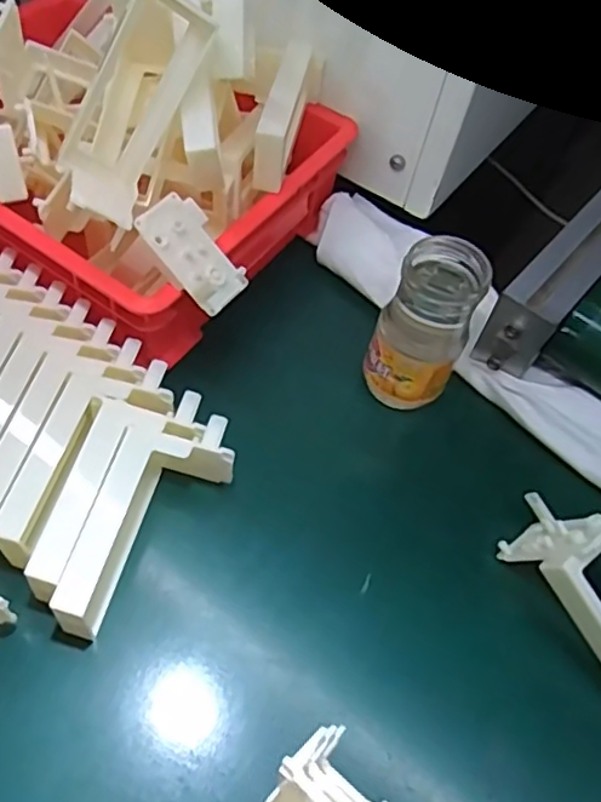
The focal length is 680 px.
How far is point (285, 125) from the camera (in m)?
0.51
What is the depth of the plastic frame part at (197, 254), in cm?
44.7
